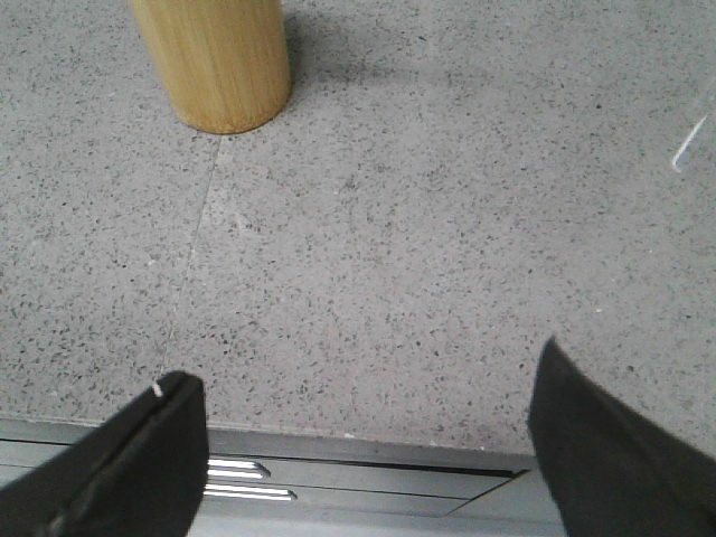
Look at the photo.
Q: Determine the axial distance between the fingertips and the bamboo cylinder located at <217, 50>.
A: 21.1 centimeters
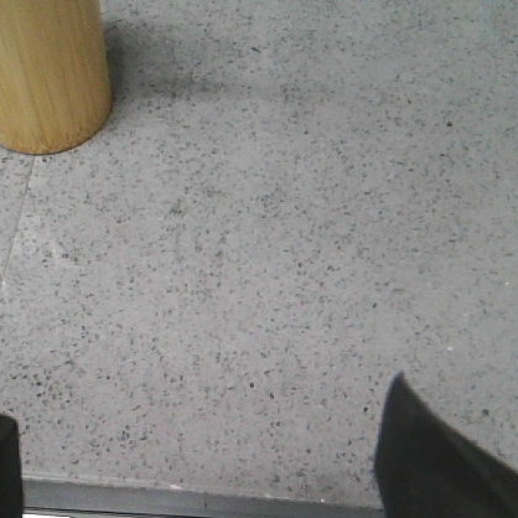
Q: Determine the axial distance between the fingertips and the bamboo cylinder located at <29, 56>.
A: 21.0 centimeters
